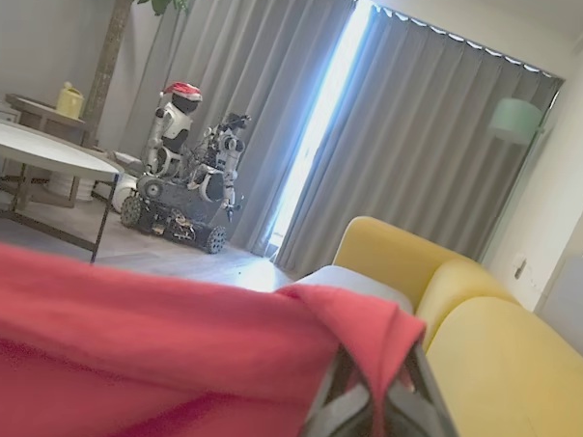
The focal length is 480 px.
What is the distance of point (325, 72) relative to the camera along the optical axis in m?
3.776

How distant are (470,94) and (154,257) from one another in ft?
8.037

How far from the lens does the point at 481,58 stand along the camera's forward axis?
11.407 feet

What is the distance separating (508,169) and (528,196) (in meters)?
0.818

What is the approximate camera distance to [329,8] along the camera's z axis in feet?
12.396

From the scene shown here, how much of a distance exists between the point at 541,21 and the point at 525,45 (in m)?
0.173

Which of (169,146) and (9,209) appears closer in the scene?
(9,209)

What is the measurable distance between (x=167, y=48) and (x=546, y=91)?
284.7cm

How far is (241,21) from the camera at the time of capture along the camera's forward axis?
3.953 meters

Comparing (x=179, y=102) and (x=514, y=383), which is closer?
(x=514, y=383)

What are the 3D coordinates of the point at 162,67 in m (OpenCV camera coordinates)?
(-0.950, -1.128, 4.038)

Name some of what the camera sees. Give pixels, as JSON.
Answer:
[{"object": "garment", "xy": [45, 430]}]

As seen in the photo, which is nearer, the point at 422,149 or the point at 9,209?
the point at 9,209

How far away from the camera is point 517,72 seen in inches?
134.00

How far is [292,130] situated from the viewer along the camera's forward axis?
3.834m

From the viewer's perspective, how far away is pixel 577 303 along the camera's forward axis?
4.093 feet

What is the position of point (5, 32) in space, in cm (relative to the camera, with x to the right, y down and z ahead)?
(-149.9, -97.1, 294.5)

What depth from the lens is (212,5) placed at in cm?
400.5
